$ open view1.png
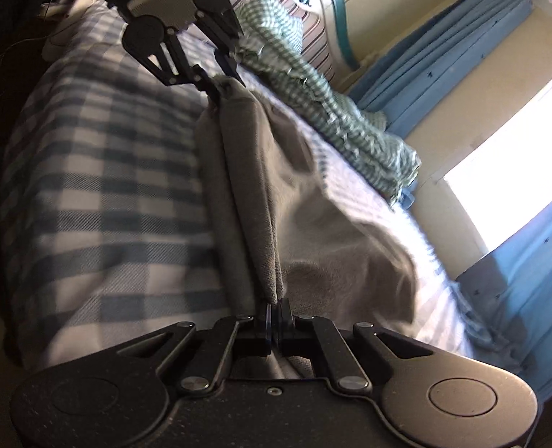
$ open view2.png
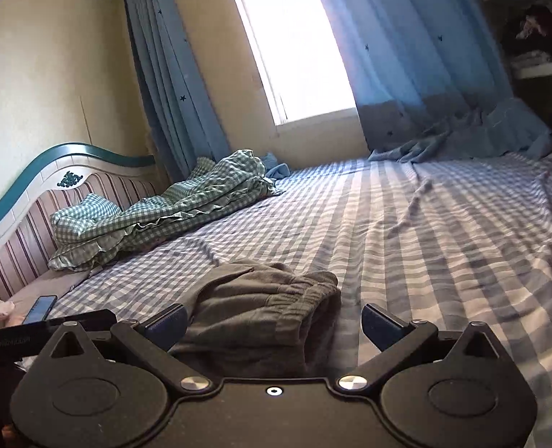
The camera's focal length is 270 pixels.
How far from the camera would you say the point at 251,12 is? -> roughly 50.9 inches
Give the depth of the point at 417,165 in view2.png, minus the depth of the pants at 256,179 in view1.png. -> 27.7 inches
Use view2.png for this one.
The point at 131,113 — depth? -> roughly 61.1 inches
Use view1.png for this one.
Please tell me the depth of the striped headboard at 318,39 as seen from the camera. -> roughly 45.6 inches
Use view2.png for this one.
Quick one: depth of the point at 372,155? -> roughly 47.3 inches
